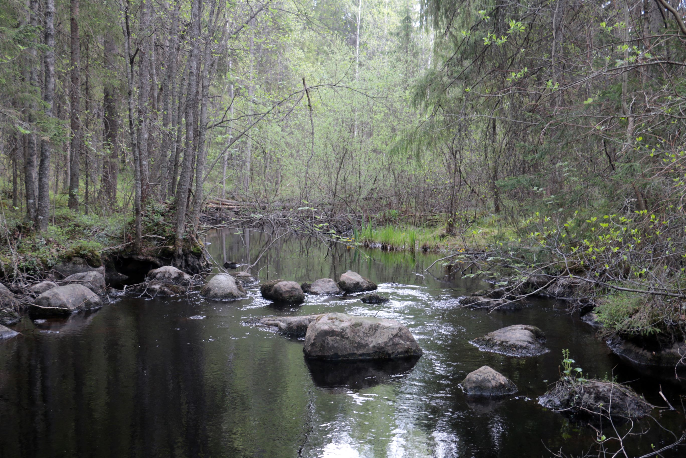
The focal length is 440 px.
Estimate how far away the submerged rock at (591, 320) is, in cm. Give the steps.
Opposite edges: (587, 312), (598, 327)
True size ≈ 31.7 cm
Size in pixels = sqrt((598 - 587)^2 + (327 - 312)^2) = 19 px
Distance from the camera = focal length * true size / size in pixels = 440 * 31.7 / 19 = 734.1 cm
